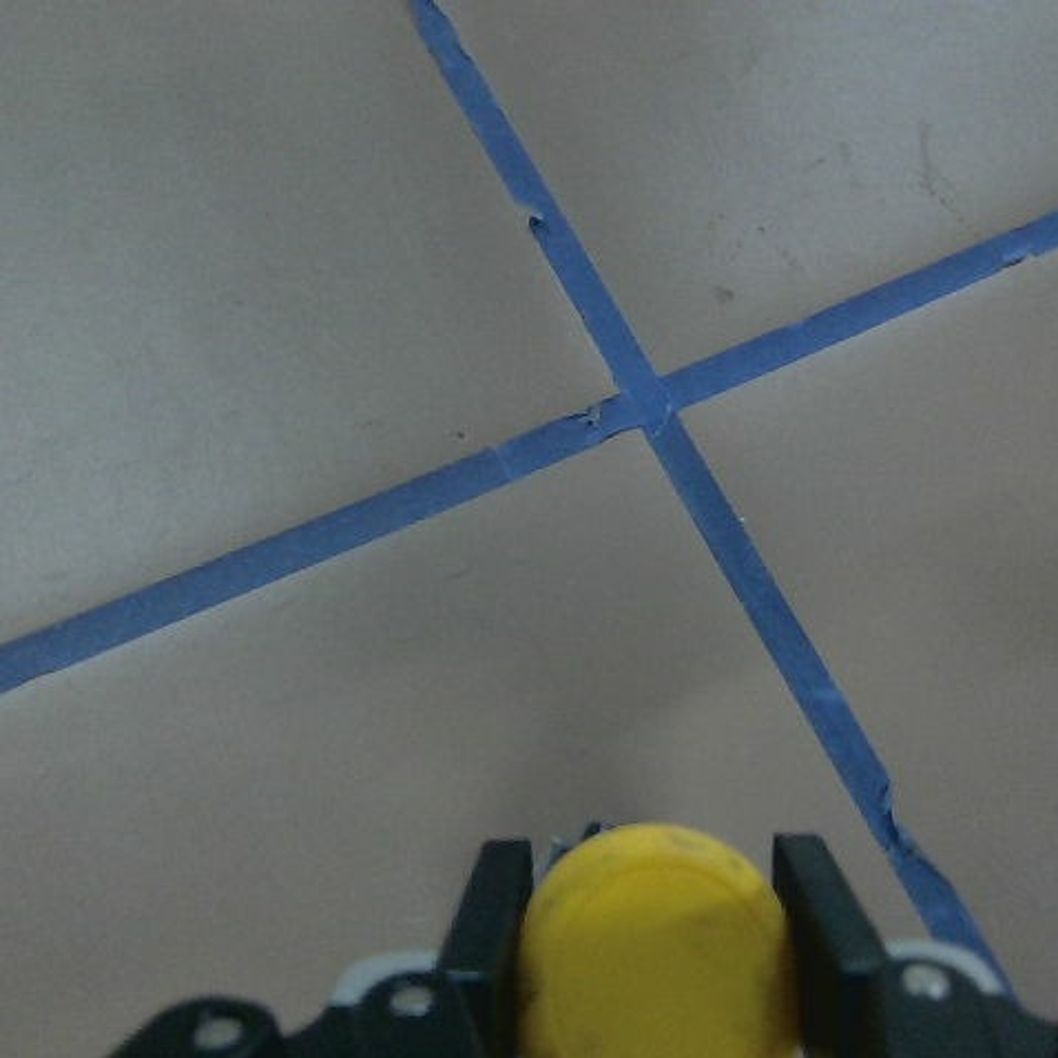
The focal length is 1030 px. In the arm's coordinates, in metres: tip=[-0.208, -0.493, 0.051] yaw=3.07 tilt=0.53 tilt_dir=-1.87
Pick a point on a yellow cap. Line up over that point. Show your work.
Yellow cap: at (651, 961)
Going straight down, the gripper lands at: (646, 901)
Error right in the image ≈ -0.004 m
Error up in the image ≈ -0.009 m
Image right, in the arm's axes = (cos(yaw), sin(yaw)) = (cos(3.07), sin(3.07)) = (-0.997, 0.072)
Image up, in the arm's axes = (-sin(yaw), cos(yaw)) = (-0.072, -0.997)
Move = error right × image right + error up × image up = -0.004 × (-0.997, 0.072) + (-0.009) × (-0.072, -0.997) = (0.005, 0.009) m
Target = tip + move = (-0.208, -0.493) + (0.005, 0.009) = (-0.203, -0.484) m
Distance to move = √(0.005² + 0.009²) = 0.010 m
Lined up already (within 0.02 m)? 0.010 < 0.02, so yes
